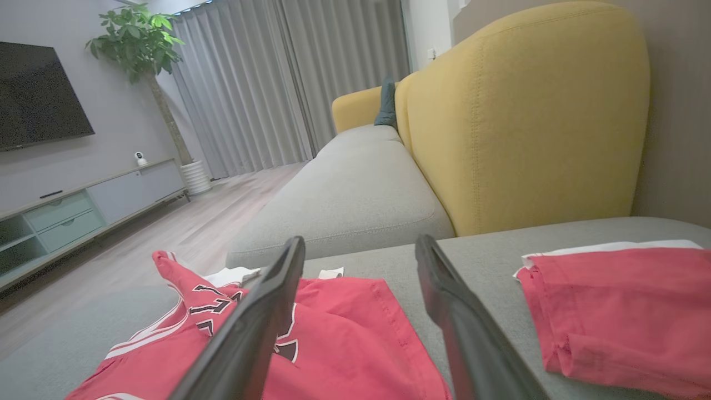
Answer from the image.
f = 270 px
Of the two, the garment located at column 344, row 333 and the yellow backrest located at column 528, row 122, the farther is the yellow backrest.
